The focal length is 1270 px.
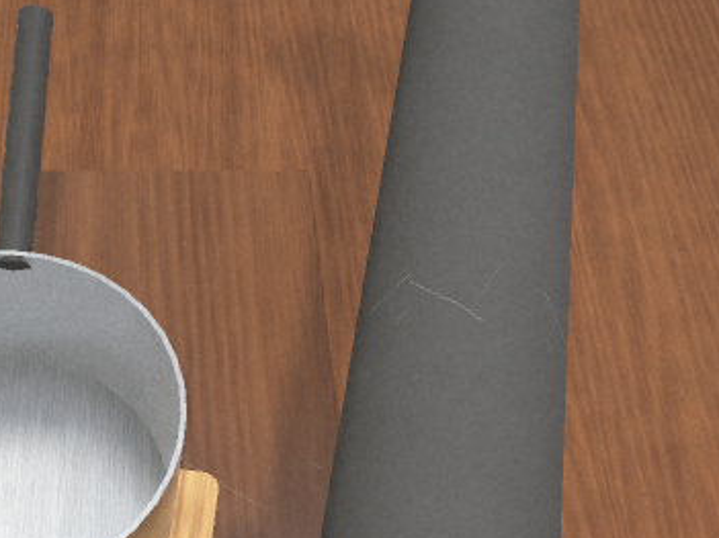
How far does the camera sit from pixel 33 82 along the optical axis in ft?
2.44

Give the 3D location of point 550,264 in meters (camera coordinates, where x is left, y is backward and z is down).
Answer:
(-0.048, -0.328, -0.001)

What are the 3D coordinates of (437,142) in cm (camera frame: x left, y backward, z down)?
(-2.1, -34.9, -3.5)

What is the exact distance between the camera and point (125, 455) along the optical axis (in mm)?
756

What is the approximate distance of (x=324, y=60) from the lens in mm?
1944

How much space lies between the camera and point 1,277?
2.327ft

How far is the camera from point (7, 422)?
75.6cm

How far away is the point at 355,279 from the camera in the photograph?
171.7cm

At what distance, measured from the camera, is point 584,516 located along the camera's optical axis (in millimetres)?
1566

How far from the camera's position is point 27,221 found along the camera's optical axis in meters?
0.71

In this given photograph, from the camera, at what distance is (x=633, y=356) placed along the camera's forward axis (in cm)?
171.3
